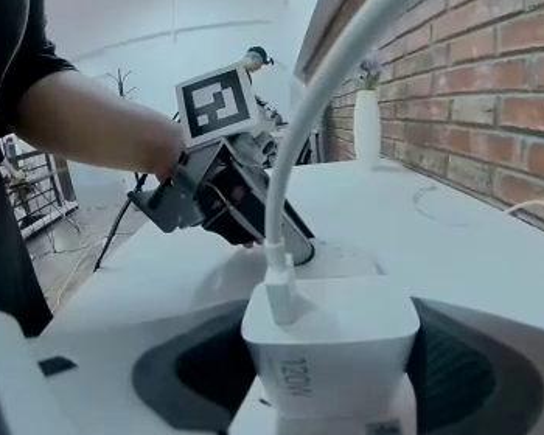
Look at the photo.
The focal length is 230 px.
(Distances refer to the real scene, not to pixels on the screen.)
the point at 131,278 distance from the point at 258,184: 20.6 centimetres
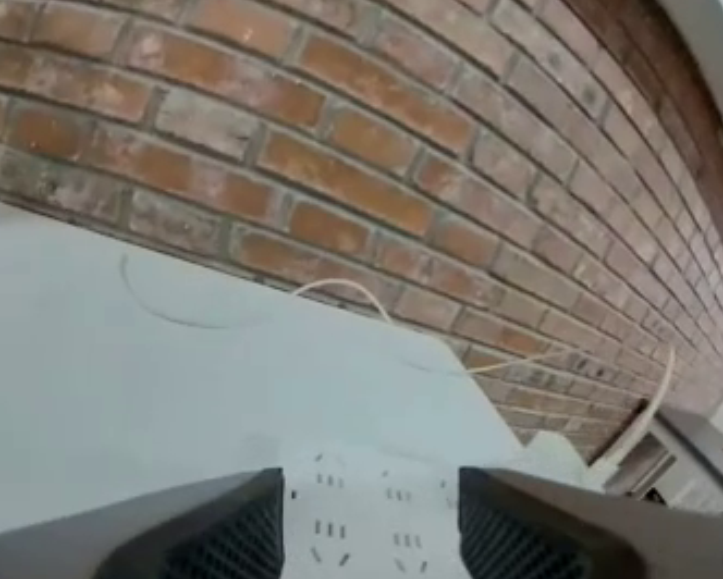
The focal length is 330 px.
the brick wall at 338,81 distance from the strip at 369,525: 41.0 centimetres
